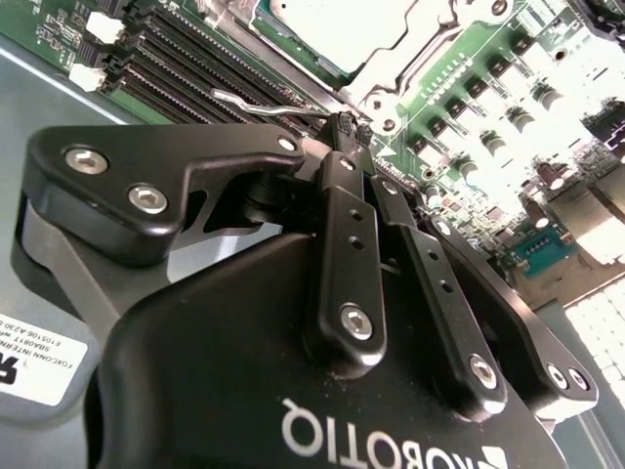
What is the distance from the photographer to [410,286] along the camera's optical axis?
0.10 meters

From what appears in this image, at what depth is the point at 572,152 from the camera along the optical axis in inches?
6.72

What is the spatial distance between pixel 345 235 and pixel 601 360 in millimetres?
142

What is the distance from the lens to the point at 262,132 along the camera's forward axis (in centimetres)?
11.9

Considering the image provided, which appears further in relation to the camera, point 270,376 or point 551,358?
point 551,358

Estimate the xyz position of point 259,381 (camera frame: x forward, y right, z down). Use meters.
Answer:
(0.061, -0.008, 0.023)

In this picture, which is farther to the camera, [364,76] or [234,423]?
[364,76]

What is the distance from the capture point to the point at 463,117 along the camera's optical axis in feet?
0.51

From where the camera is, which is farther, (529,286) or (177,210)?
(529,286)

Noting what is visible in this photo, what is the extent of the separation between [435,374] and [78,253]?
0.07 meters

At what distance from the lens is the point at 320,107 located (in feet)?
0.53

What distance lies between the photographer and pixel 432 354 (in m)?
0.08

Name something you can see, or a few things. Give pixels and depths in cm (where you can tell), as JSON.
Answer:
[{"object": "thin wire locking lever", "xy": [258, 109]}, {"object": "shiny cpu cover", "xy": [431, 45], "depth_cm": 13.9}]

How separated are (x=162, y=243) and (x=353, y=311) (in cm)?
3.9

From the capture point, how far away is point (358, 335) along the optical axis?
6.9 cm

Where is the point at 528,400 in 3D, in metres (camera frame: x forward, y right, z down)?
(0.091, 0.052, 0.040)

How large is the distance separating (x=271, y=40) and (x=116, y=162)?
89 millimetres

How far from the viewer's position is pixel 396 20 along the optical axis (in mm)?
133
